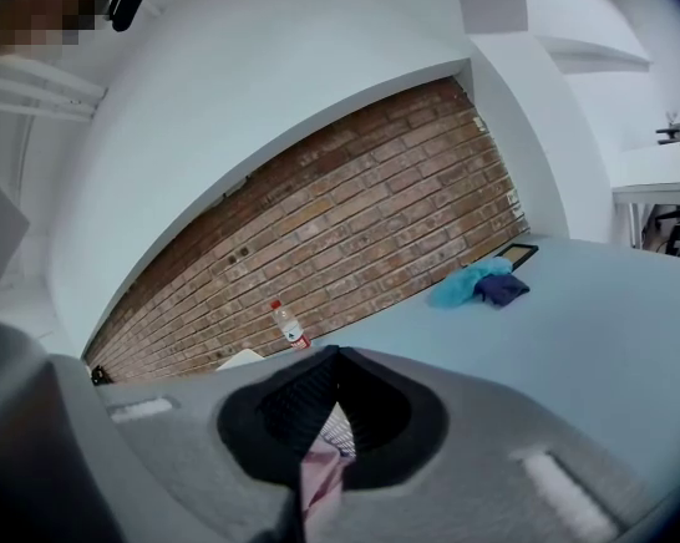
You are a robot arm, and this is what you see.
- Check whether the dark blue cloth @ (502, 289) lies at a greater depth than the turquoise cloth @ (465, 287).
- no
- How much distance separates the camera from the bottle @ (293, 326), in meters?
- It's 0.610 meters away.
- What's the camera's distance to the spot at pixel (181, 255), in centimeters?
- About 71.6 centimeters from the camera.
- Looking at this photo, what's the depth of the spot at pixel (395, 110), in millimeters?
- 513 millimeters or so.
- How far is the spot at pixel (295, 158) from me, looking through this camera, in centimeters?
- About 58.4 centimeters.
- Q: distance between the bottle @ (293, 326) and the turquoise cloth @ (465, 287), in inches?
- Just about 21.1 inches.
